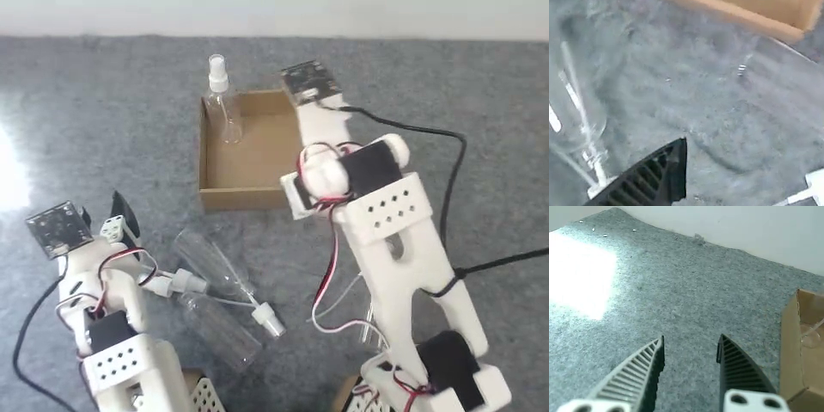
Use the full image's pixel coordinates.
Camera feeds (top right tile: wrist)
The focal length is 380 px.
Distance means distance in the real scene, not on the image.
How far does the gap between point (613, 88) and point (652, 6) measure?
64 millimetres

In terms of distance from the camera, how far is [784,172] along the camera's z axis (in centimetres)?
26.2

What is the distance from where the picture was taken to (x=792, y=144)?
261mm

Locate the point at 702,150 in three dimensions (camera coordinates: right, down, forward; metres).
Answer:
(0.011, 0.033, 0.270)

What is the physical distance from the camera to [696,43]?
0.880ft

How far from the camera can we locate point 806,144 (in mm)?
260

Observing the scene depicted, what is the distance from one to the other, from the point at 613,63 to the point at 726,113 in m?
0.087

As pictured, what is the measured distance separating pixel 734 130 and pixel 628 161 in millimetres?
78

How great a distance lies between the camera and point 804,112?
0.851 feet

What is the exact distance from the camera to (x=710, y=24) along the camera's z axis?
10.50 inches

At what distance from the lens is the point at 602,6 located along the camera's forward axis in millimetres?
276

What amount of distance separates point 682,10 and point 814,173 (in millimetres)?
146

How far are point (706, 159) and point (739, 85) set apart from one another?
5.7cm

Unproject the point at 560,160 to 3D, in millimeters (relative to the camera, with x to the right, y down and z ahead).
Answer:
(-88, 40, 283)

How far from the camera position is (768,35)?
0.253 meters

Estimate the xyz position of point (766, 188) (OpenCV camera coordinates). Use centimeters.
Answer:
(5.6, 6.0, 26.5)

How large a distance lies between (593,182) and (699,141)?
0.080m

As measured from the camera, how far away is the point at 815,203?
0.854ft
